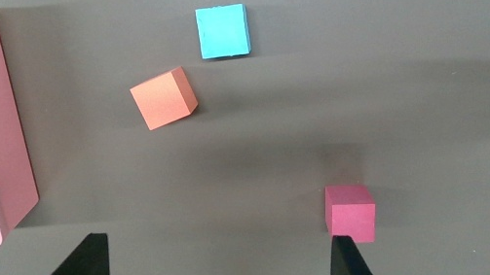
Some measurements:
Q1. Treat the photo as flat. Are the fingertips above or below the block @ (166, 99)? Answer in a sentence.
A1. In the photo, the fingertips are below the block @ (166, 99).

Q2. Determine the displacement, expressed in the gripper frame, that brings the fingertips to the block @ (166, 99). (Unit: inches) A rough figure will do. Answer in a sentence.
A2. The move that takes the tool tip to the block @ (166, 99), in its own frame, is 4 inches to the left, 1 inch up and 13 inches forward.

